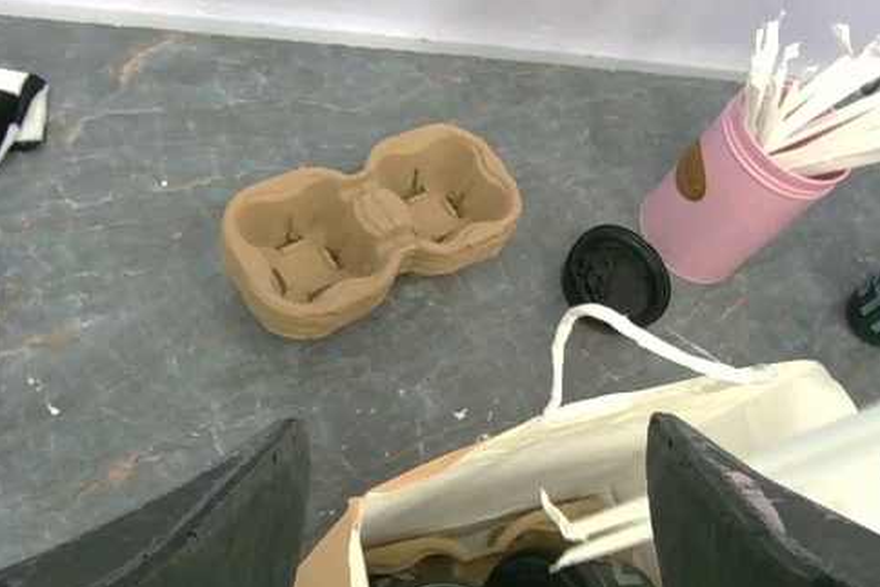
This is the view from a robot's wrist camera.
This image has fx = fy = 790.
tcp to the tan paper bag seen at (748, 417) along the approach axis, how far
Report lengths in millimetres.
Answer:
120mm
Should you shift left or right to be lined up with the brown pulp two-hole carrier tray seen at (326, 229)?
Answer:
left
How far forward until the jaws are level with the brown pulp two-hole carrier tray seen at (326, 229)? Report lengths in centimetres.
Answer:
34cm
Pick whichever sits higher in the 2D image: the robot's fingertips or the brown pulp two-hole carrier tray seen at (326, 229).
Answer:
the brown pulp two-hole carrier tray seen at (326, 229)
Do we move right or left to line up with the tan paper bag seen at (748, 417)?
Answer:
right
